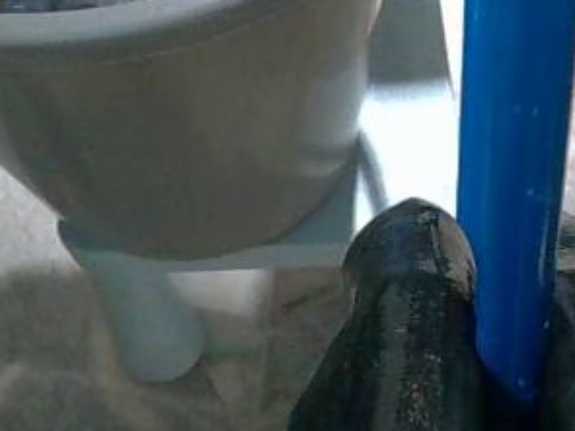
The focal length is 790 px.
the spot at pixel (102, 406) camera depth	31.4 in
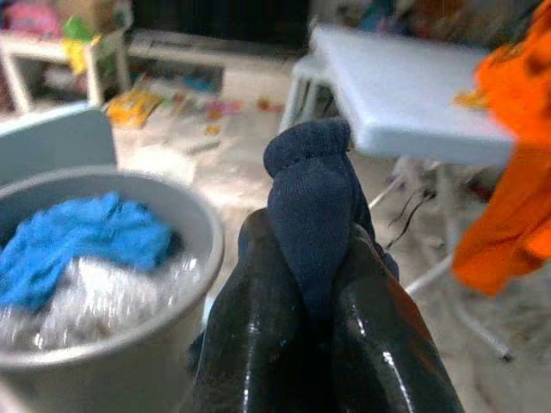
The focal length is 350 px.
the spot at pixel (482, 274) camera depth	23.7 in
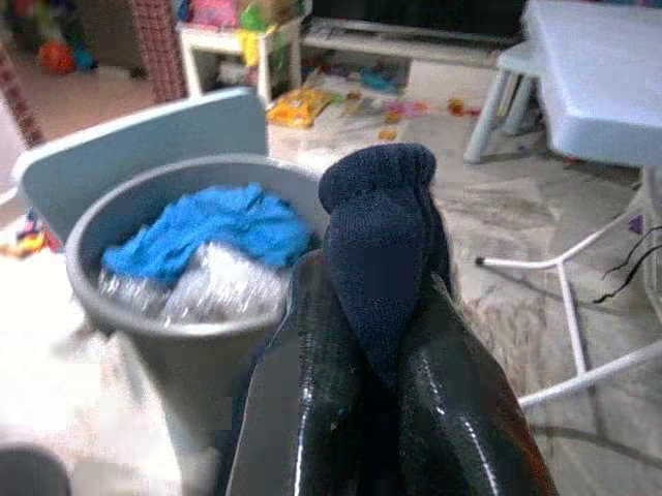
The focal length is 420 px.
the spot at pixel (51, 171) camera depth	19.3 in
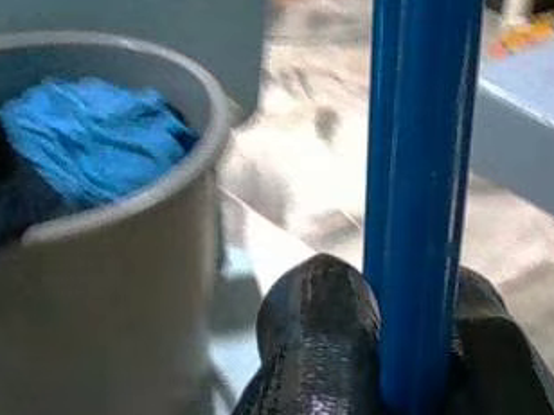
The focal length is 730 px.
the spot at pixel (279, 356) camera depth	2.8 in
